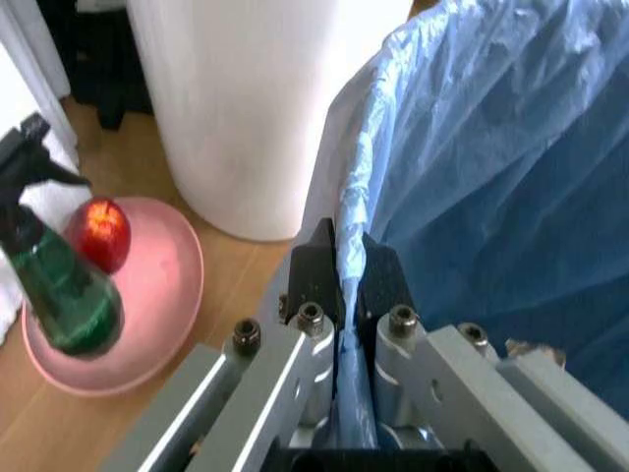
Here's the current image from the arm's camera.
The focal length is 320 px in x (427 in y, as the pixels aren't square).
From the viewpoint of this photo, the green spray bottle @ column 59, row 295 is 12.2 inches away.
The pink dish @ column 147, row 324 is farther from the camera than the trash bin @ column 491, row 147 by 7.9 inches.
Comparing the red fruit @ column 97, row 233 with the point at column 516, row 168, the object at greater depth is the red fruit @ column 97, row 233.
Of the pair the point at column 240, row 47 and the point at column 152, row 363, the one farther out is the point at column 152, row 363.
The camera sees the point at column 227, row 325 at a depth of 17.1 inches.
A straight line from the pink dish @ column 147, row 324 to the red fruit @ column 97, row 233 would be 4.1 inches long.
